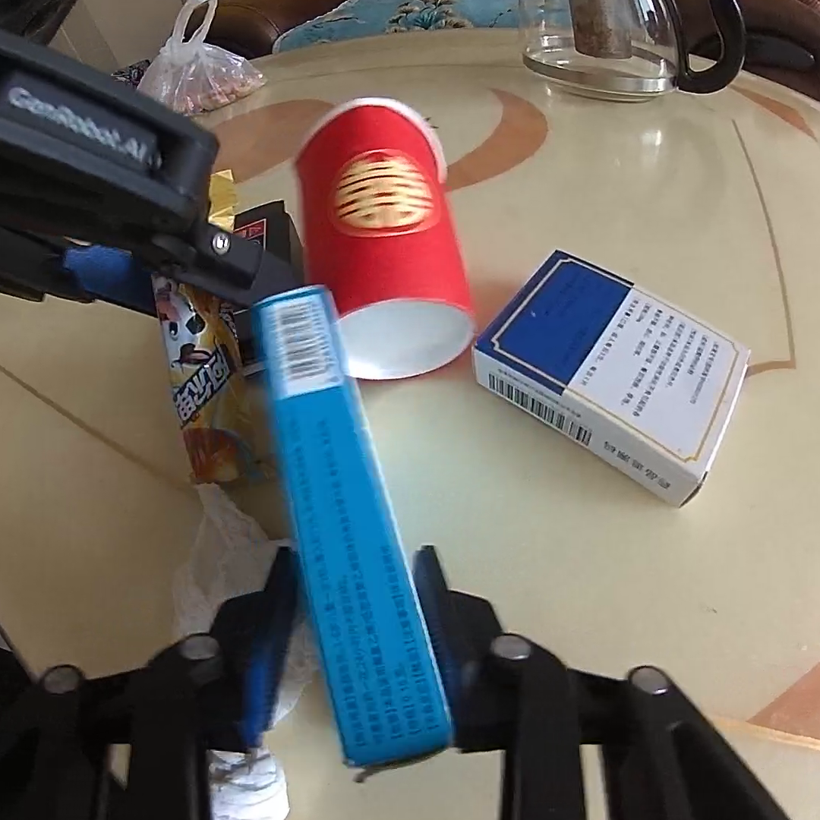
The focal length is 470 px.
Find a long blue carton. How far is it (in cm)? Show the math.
Pixel: (339, 478)
Endpoints: (293, 540), (393, 515)
Apparent size = √((393 - 293)² + (540 - 515)²) = 103 px
True size ≈ 2.0 cm
Distance from the camera = focal length × true size / apparent size = 470 × 2.0 / 103 = 9.1 cm
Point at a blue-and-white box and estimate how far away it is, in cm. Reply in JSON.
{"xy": [612, 380], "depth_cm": 12.6}
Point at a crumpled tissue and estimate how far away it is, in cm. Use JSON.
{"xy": [225, 562], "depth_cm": 14.7}
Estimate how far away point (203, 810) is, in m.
0.04
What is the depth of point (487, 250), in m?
0.20
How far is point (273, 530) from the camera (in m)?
0.16
